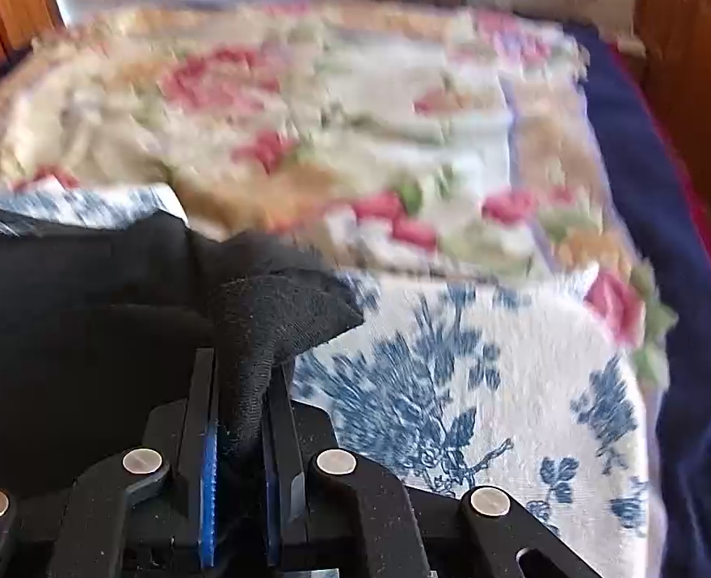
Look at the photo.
The Euclidean distance from the surface at 456,27 to the blue-and-white floral towel located at 467,382 measures 41.4 in.
Of the blue-and-white floral towel located at 467,382 and the surface at 632,290, the lower depth value goes to the blue-and-white floral towel located at 467,382.
Relative to the camera, the surface at 471,153 sits at a depth of 29.3 in.
